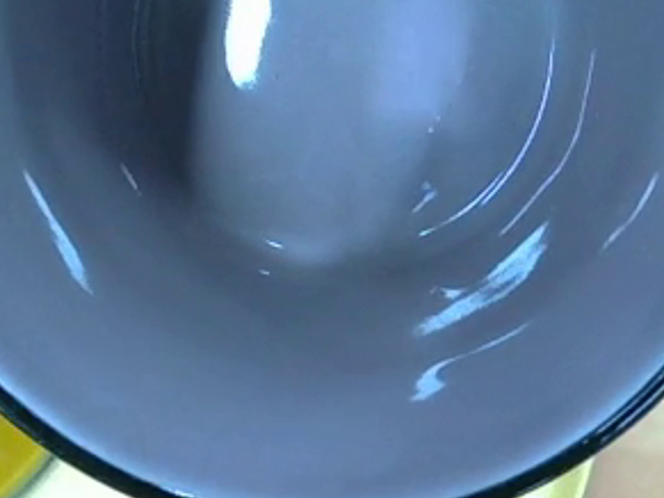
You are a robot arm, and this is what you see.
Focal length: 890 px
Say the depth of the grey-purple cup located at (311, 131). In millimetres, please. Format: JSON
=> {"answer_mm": 128}
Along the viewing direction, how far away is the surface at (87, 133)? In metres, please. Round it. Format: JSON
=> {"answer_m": 0.11}
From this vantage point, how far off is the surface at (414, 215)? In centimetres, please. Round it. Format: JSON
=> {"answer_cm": 13}
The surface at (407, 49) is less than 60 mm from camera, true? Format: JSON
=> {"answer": false}
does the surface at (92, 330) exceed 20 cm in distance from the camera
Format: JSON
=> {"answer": false}
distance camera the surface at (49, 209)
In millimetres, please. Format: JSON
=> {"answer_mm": 103}
